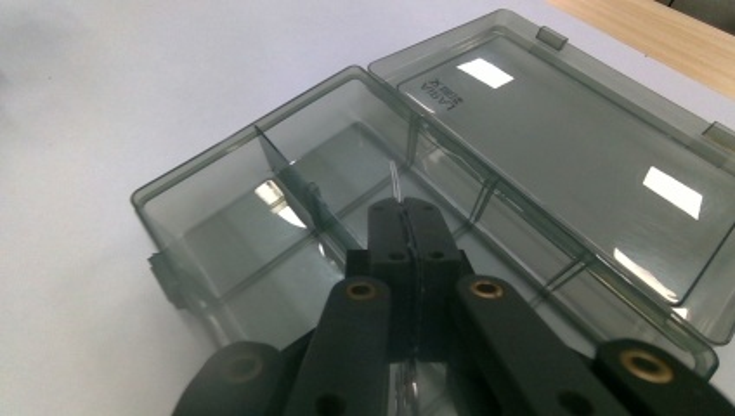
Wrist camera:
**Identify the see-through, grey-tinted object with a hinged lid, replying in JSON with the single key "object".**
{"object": "plastic compartment box"}

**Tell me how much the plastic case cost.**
The photo can't show what the case cost, so I can't tell.

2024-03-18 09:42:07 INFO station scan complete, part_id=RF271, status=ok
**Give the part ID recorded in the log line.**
RF271

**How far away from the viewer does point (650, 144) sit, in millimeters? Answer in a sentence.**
The range from the camera to point (650, 144) is 217 millimetres.

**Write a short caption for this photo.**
Robot gripper over an open divided case

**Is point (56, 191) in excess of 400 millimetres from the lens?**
No

